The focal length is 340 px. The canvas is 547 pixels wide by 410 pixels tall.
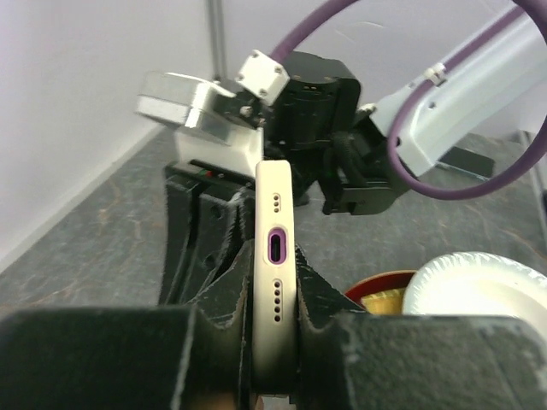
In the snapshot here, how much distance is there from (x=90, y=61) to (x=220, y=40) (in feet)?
1.248

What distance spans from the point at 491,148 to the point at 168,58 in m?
0.687

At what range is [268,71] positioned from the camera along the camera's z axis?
0.162 metres

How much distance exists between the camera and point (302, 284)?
96mm

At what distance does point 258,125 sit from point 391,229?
0.395 meters

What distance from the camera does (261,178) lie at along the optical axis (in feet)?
0.359

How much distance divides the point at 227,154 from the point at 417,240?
15.65 inches

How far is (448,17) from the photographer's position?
62.8 cm

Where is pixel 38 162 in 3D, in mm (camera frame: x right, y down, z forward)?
(-347, -63, 480)

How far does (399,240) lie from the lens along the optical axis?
0.501 meters

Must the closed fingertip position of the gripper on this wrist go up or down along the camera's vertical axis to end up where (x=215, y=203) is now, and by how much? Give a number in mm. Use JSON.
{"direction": "up", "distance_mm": 20}

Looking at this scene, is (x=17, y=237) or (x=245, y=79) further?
(x=17, y=237)

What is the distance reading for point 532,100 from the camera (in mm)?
678

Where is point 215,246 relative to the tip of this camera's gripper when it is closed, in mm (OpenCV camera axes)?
(-35, 5, 45)

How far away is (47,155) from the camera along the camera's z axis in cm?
49.1

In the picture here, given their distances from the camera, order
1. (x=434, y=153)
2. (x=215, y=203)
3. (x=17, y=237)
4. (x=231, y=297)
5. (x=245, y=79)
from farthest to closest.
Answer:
(x=17, y=237), (x=434, y=153), (x=215, y=203), (x=245, y=79), (x=231, y=297)

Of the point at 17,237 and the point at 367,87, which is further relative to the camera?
the point at 367,87

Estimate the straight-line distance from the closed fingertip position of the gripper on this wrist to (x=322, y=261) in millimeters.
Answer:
332

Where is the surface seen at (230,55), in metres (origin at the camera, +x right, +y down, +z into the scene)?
(-0.122, -0.381, 0.844)

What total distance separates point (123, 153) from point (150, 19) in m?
0.252

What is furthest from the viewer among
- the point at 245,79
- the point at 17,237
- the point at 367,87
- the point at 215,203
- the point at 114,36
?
the point at 367,87

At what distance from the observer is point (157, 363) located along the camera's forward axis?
0.037 m

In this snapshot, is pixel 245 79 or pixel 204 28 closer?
pixel 245 79

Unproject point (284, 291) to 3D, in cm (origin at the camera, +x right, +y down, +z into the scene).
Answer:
(0.2, 2.3, 9.0)

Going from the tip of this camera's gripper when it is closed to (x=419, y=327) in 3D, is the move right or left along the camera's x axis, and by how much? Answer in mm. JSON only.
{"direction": "right", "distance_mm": 16}

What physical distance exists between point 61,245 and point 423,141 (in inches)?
18.96

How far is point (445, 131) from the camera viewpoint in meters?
0.251
